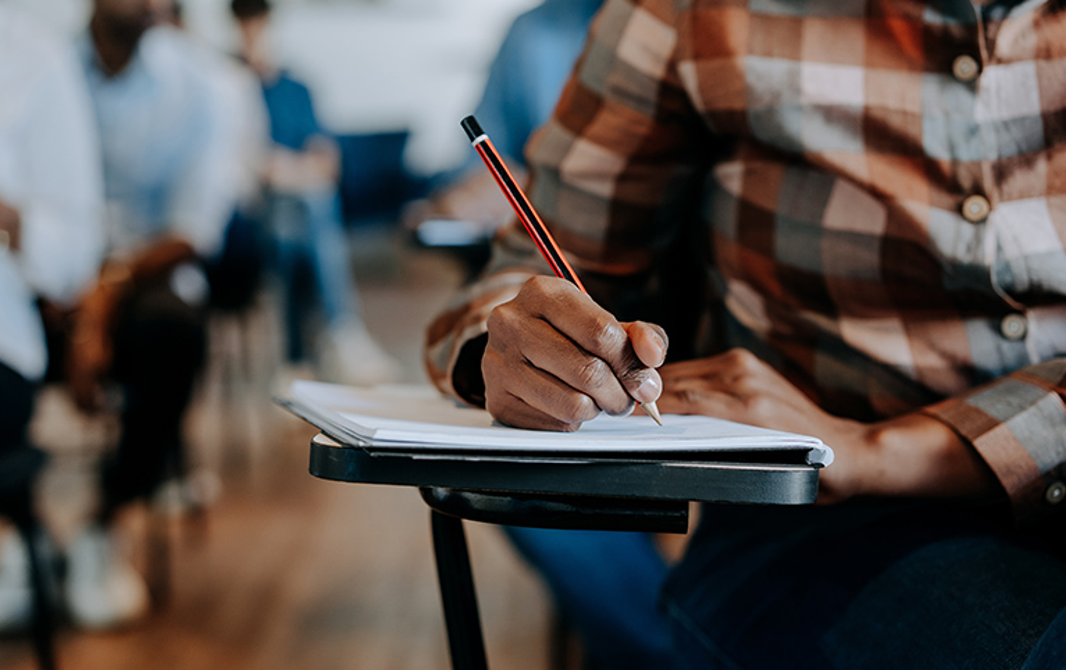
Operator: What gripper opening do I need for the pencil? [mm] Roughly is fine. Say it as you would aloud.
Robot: Seven millimetres
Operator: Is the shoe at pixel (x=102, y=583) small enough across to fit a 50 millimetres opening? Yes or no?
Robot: No
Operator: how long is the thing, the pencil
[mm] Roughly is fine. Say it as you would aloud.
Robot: One hundred ninety-one millimetres
